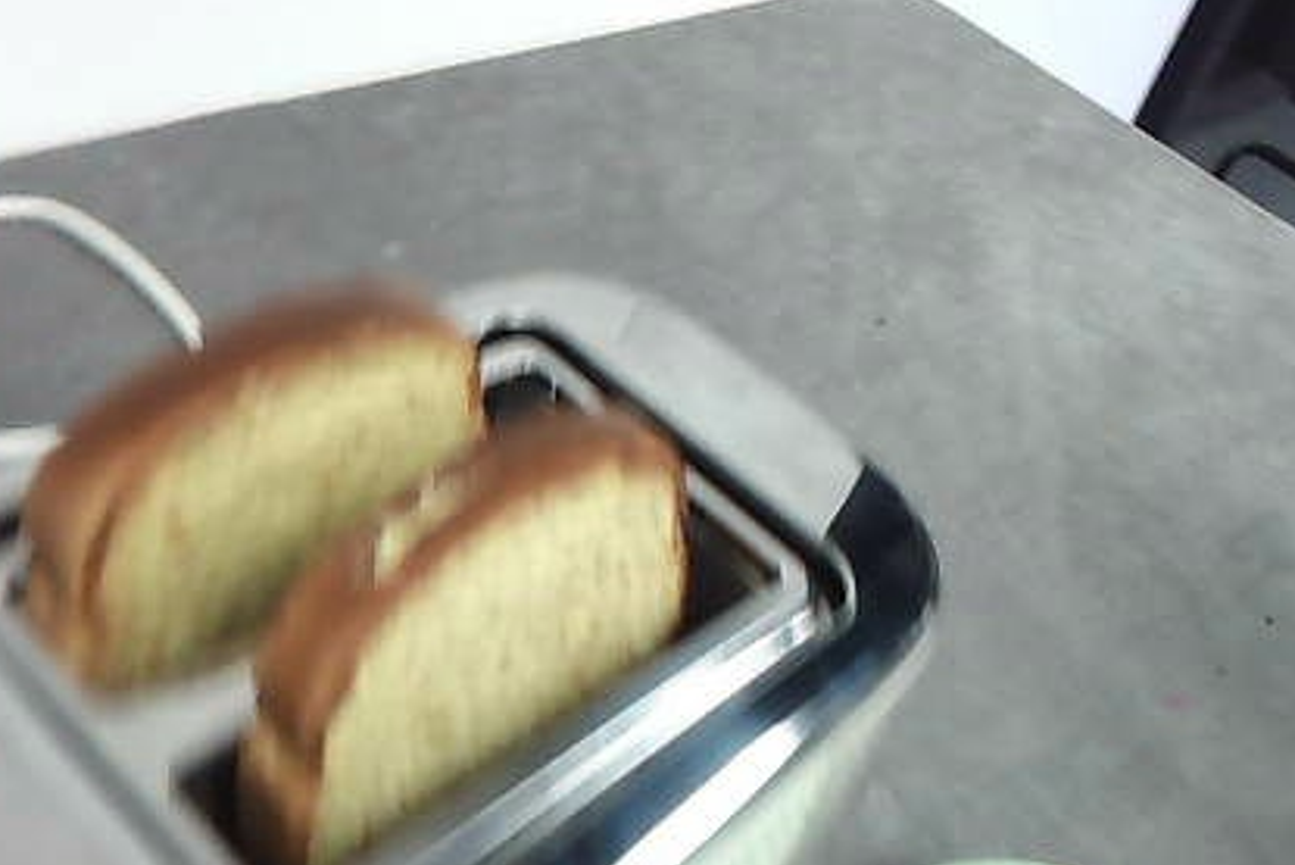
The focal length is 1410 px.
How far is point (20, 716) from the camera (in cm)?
25.3
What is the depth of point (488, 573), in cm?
26.2
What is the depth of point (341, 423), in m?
0.289
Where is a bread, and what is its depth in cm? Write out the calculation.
Position in the image: (201, 482)
Edge pixels: (42, 635), (419, 302)
Size in pixels = sqrt((419 - 42)^2 + (635 - 302)^2) = 503 px
Real size ≈ 9.9 cm
Distance = focal length * real size / size in pixels = 1410 * 9.9 / 503 = 27.8 cm
